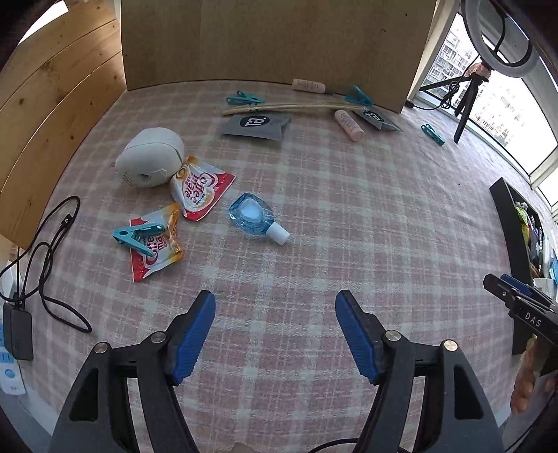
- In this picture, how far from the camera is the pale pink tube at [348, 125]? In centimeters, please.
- 24.5 centimeters
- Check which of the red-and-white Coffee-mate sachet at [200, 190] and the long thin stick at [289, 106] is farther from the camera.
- the long thin stick
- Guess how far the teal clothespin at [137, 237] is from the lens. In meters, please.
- 0.166 meters
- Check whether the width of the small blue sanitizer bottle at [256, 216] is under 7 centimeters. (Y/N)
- Y
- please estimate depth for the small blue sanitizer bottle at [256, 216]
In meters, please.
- 0.179 meters
